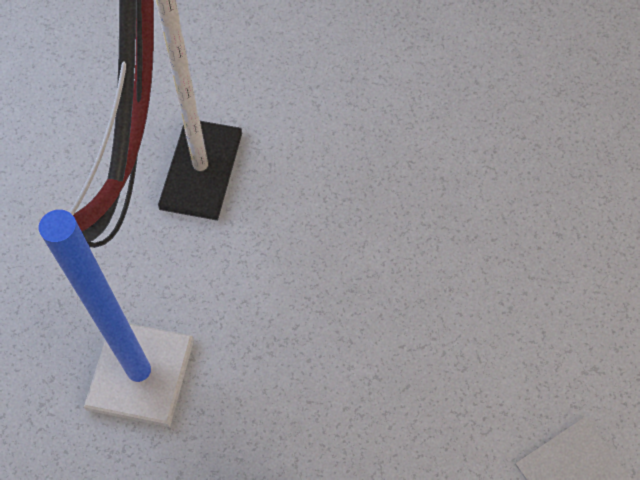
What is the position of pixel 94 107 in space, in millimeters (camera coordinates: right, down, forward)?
(-239, -141, 919)

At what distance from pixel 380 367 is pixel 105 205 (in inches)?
12.73

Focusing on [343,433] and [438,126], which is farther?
[438,126]

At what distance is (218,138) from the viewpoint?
887 millimetres

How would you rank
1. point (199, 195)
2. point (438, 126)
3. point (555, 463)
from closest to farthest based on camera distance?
point (555, 463), point (199, 195), point (438, 126)

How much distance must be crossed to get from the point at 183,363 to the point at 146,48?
296 millimetres

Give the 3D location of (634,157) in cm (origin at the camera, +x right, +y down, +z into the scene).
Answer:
(32.7, -8.6, 90.2)

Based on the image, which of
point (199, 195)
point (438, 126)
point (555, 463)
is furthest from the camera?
point (438, 126)

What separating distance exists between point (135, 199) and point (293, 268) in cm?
17.7

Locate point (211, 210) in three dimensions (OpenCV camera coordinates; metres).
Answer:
(-0.106, -0.029, 0.850)

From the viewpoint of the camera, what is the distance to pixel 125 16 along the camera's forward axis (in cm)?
57.4

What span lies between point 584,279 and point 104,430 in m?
0.472

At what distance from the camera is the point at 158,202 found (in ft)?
2.805

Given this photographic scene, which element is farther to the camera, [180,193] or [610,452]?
[180,193]

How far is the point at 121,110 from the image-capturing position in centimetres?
60.1

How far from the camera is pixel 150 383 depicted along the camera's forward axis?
30.40 inches

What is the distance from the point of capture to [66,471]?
0.752 m

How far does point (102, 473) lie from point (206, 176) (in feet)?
0.983

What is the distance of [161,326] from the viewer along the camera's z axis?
81.2 cm

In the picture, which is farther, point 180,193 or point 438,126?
point 438,126

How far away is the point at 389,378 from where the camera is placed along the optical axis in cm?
79.3

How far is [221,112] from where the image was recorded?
0.919 metres

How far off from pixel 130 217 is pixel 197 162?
87 mm
